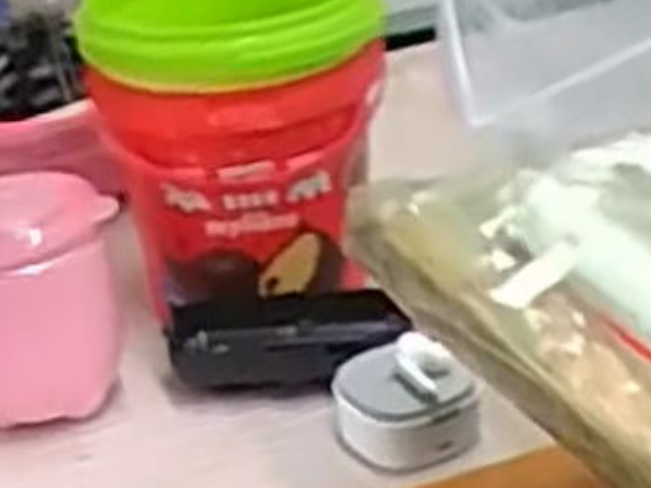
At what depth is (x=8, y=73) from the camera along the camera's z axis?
79.3 cm

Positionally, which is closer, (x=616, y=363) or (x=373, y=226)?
(x=616, y=363)

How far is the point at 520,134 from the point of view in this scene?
0.531 meters

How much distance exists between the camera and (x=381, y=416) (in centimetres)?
55.8

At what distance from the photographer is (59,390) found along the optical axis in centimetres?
60.0

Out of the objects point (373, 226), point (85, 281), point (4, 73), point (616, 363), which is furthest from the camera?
point (4, 73)

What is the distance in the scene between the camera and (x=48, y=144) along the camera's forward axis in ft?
2.438

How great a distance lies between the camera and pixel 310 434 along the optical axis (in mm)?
578

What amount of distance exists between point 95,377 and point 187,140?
4.28 inches

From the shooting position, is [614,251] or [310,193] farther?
[310,193]

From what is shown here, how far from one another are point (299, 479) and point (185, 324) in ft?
0.390

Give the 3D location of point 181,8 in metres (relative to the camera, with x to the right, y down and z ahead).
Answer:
(-0.071, -0.116, 0.701)

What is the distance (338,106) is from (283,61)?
0.035 meters

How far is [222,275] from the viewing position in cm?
64.0

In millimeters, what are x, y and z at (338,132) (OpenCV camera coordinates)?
(5, -48, 617)

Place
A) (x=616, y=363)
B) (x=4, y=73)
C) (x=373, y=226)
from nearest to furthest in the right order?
(x=616, y=363)
(x=373, y=226)
(x=4, y=73)

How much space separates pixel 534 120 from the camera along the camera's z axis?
526 millimetres

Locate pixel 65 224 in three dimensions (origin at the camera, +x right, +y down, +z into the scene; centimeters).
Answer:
(-10.7, -0.8, 58.0)

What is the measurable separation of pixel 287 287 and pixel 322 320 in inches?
0.88

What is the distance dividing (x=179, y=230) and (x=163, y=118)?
0.218ft

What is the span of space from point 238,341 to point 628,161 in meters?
0.260

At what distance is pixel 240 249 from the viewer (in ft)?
2.067

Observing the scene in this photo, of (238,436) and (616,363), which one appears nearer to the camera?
(616,363)
